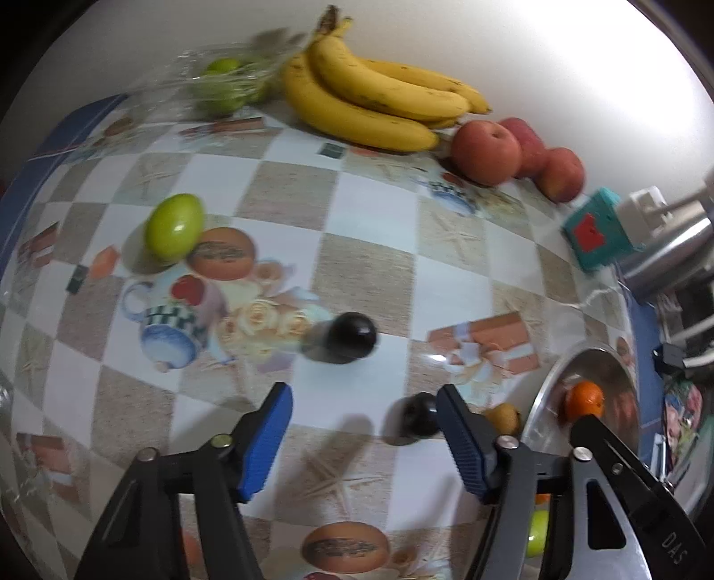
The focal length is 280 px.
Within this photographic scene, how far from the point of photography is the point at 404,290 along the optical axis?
0.18 m

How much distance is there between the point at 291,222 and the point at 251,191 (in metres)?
0.04

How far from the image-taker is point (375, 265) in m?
0.18

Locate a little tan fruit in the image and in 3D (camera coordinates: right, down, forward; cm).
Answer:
[504,415], at (9.0, 6.3, 14.7)

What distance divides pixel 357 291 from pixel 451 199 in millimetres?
130

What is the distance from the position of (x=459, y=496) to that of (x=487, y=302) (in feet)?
0.47

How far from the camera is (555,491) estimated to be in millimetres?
59

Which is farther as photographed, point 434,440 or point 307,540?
point 434,440

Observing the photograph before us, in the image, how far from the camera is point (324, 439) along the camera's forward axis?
0.14 meters

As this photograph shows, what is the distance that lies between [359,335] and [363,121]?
191 millimetres

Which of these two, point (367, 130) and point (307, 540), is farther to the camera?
point (367, 130)

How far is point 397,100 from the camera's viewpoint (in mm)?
183

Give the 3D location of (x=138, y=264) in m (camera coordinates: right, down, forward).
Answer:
(-0.158, -0.035, 0.144)

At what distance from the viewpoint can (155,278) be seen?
0.475 feet

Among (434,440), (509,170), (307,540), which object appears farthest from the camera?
(509,170)

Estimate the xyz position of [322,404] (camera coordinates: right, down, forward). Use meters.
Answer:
(-0.022, 0.050, 0.147)

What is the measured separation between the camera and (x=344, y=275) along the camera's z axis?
6.87 inches

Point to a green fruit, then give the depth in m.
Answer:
[174,225], 0.127 m

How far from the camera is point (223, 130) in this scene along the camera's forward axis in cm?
19.8

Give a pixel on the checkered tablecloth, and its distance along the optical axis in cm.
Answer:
(370, 209), 19.5 cm
